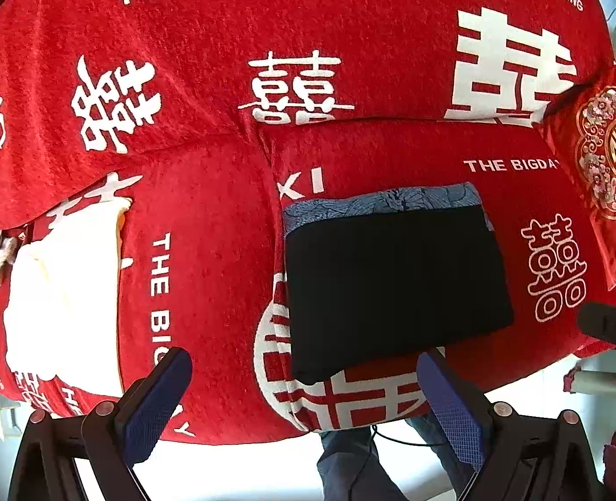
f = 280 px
Which one is farther, camera-wise: the point at column 71, row 319 or the point at column 404, row 304? Answer: point at column 71, row 319
How much distance separates the camera from the point at column 115, row 387 in inches? Digits only. Answer: 13.9
Please compute the straight-line distance between the point at column 115, row 387 and the point at column 71, row 319. [inches] Digits only. Answer: 7.4
Looking at this photo, what's the depth of the point at column 133, row 63 in inches? Digits only. Answer: 11.8
Depth reading at the point at column 161, row 296 in inches? Digits only. Answer: 15.6
i need the depth for the point at column 313, row 46
[inches] Digits only. Answer: 13.7
Could you estimate how far the point at column 253, row 317 is from the camera in inches? Digits only. Answer: 14.9
